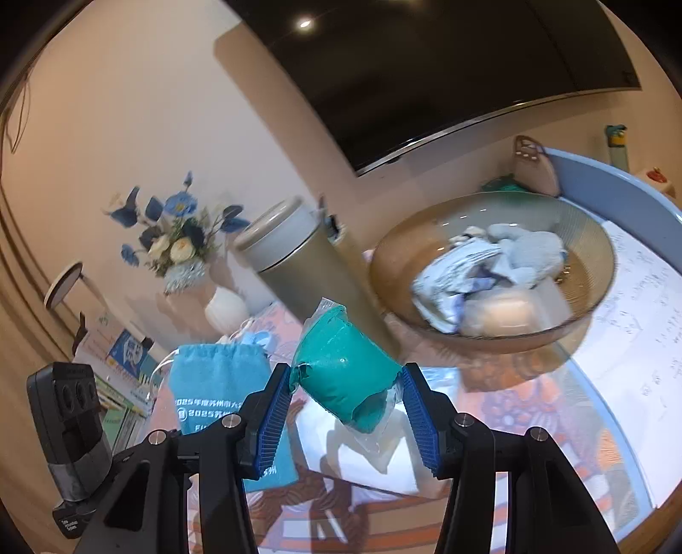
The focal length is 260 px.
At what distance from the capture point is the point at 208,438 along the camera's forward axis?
6.4 centimetres

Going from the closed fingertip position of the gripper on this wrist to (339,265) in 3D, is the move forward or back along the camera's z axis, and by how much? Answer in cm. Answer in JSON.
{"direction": "forward", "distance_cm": 8.8}

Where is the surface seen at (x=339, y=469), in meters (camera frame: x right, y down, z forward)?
(-0.003, 0.124, 0.166)

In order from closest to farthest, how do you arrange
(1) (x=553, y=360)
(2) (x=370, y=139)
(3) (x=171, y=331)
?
(1) (x=553, y=360) → (2) (x=370, y=139) → (3) (x=171, y=331)

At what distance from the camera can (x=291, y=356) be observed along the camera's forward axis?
0.397 metres

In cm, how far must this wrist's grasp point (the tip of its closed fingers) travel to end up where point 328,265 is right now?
10.4

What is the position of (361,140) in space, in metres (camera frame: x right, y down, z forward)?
(0.026, -0.236, 0.332)

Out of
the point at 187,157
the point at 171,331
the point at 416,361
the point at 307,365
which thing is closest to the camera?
the point at 307,365

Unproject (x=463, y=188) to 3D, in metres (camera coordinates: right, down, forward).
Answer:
(0.252, -0.238, 0.474)

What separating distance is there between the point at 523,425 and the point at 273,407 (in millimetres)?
189

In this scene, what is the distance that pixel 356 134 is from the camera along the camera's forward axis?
1.069 ft

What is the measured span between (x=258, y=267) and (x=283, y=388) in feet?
0.396

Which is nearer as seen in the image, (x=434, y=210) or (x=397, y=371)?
(x=397, y=371)

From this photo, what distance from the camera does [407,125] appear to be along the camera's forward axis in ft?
1.040

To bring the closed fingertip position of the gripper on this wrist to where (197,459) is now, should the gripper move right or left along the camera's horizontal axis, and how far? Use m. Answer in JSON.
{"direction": "left", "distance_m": 0.046}

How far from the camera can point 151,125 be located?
0.340 m

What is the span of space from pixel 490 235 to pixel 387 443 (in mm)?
294

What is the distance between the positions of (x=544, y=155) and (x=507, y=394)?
1.269ft

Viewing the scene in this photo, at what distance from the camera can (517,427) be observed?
0.157 m

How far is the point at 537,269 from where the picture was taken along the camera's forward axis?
0.209 metres

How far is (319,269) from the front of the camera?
204 millimetres

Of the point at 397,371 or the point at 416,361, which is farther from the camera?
the point at 416,361

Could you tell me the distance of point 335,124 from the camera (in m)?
0.317

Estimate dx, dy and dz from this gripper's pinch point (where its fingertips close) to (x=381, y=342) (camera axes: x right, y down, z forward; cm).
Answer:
(3.7, 0.4, 13.1)

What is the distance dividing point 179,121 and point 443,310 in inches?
22.45

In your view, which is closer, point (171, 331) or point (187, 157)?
point (187, 157)

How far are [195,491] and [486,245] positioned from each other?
19.04 inches
